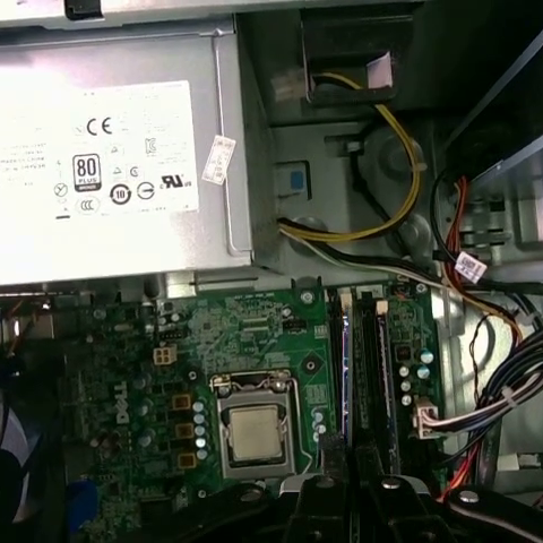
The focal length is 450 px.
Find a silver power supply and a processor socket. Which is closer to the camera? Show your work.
Silver power supply: at (87, 158), depth: about 14.4 cm
Processor socket: at (253, 431), depth: about 27.7 cm
Comparison: 14.4 < 27.7
Closer: silver power supply
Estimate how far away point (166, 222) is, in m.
0.144
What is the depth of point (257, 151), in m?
0.184
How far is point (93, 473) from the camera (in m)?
0.279
